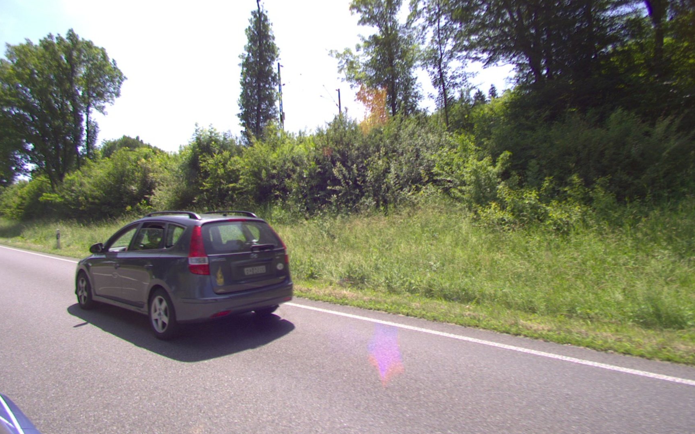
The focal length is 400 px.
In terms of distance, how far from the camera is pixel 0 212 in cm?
6577

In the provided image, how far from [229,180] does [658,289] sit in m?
19.4

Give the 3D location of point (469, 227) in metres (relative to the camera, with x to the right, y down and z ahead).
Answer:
(3.36, 0.28, 11.35)

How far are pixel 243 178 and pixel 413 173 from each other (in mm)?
9127

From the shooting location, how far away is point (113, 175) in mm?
29944

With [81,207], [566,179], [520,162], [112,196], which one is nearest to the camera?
[566,179]

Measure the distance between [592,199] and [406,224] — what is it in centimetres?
515

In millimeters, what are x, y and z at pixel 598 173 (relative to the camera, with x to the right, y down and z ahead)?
(7121, -1190, 11788)

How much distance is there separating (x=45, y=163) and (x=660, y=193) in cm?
6461

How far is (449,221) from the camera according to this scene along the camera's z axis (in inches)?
479

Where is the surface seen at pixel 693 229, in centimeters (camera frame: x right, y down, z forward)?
(709, 25, 863)

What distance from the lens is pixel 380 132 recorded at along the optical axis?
18.2m

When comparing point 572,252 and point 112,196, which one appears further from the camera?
point 112,196

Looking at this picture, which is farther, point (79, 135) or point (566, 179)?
point (79, 135)

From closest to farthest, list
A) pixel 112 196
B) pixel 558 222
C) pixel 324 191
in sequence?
pixel 558 222 → pixel 324 191 → pixel 112 196

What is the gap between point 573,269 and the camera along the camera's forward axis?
754 cm

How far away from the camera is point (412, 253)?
10027 mm

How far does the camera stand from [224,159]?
2197 cm

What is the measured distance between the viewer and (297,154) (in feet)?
59.1

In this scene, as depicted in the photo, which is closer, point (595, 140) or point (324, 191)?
point (595, 140)

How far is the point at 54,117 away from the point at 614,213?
2173 inches

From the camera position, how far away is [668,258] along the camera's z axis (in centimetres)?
798

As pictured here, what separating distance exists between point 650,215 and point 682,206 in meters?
0.79
